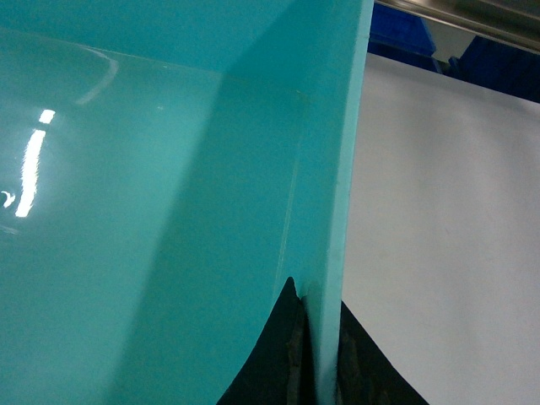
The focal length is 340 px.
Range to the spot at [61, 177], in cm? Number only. 17.8
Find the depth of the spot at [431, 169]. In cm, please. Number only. 36.5
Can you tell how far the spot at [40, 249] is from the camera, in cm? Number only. 16.5
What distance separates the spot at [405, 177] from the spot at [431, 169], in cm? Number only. 3.9
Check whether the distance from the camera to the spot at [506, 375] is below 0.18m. Nope
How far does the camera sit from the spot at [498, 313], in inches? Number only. 11.7
